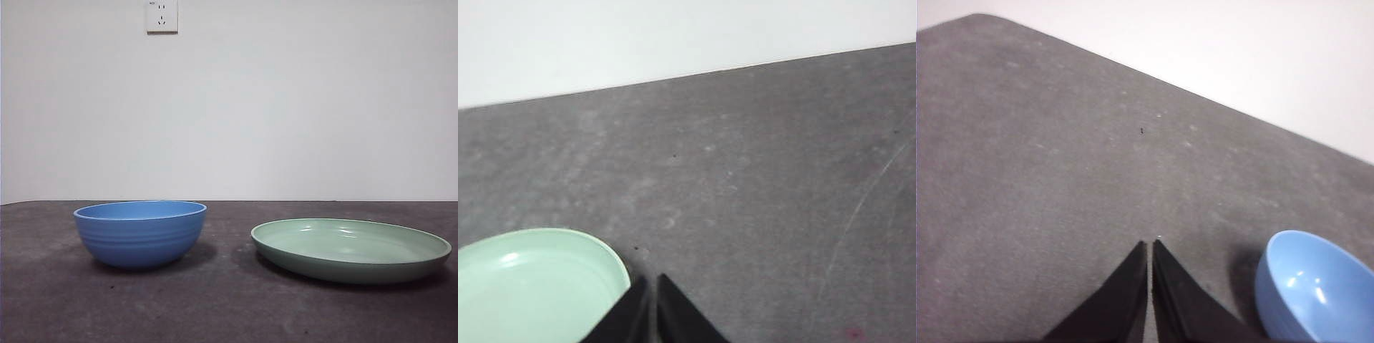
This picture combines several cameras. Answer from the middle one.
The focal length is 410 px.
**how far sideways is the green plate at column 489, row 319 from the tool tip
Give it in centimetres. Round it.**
left 12

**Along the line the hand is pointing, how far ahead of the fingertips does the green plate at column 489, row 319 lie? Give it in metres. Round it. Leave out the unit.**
0.14

